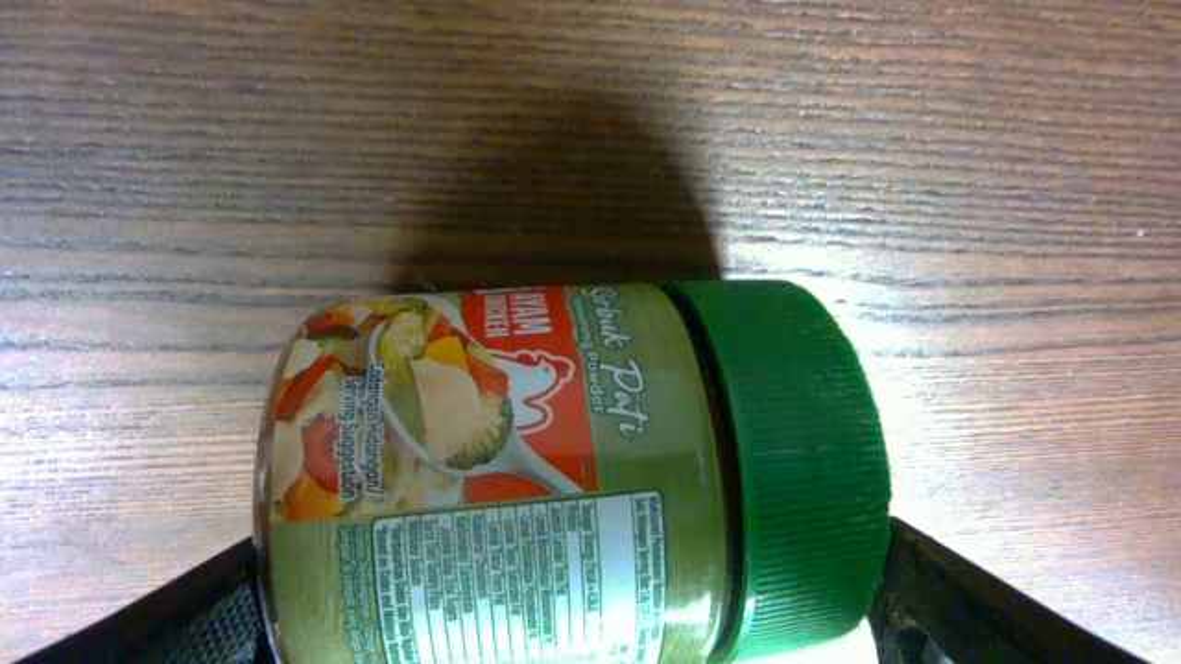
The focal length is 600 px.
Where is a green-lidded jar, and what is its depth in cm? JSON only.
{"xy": [572, 482], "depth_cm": 7.4}
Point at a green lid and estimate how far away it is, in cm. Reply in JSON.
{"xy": [814, 471], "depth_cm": 8.0}
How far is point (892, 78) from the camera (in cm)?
11.1
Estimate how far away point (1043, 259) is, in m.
0.14
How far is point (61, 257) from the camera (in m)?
0.11
